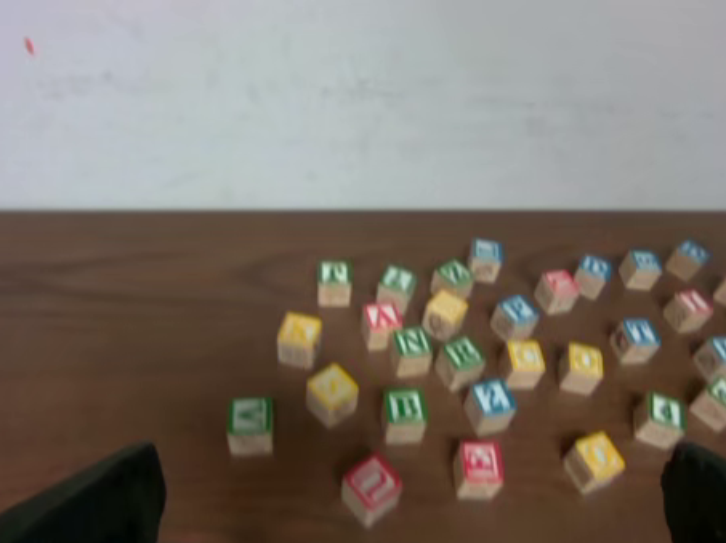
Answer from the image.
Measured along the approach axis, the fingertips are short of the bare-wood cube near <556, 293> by 392 millimeters.
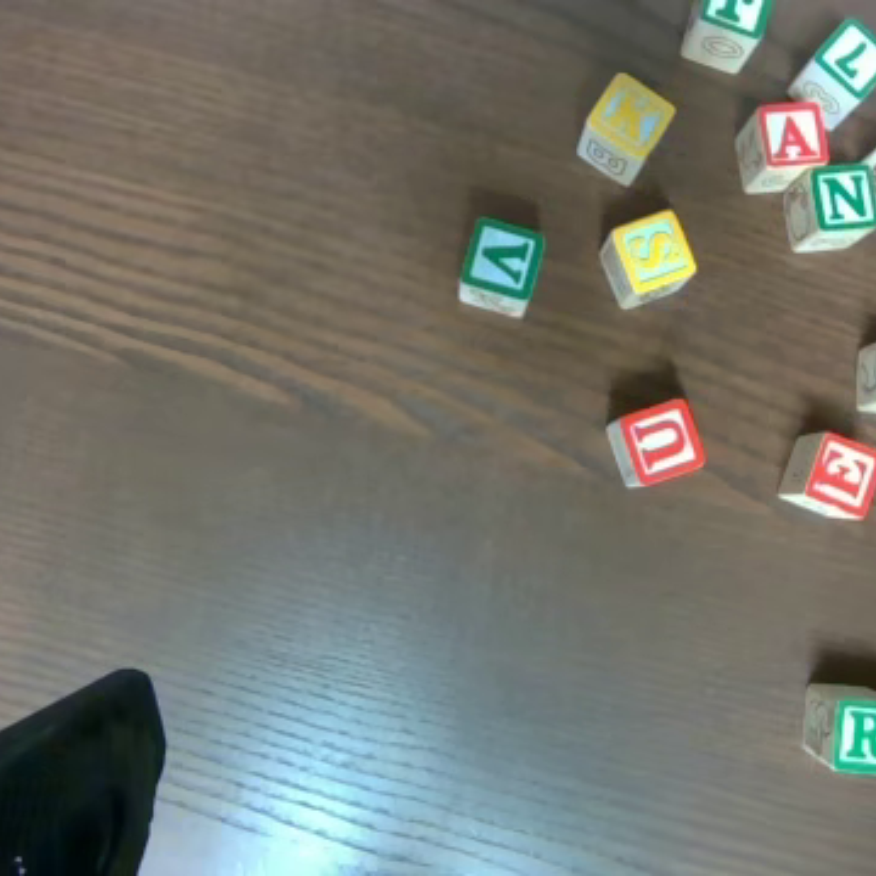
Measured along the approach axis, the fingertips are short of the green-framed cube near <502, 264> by 259 millimeters.
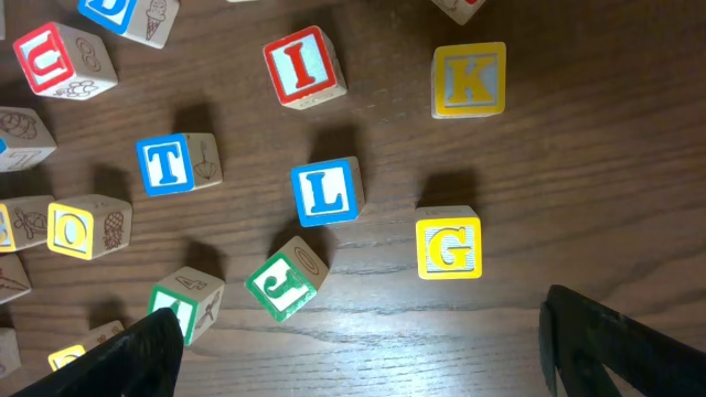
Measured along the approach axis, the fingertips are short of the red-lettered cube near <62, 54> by 130 millimeters.
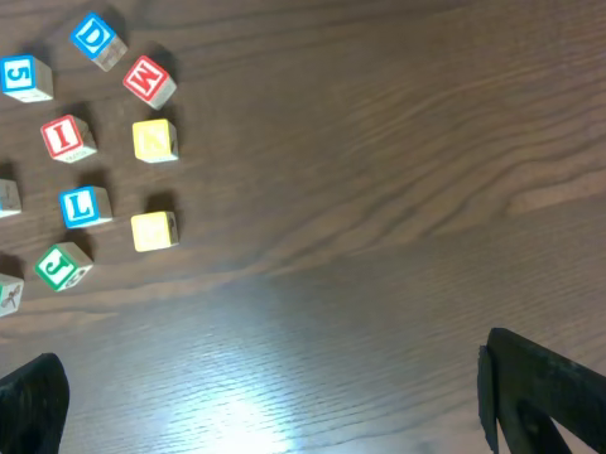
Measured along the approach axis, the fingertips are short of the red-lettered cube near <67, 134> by 275 millimeters.
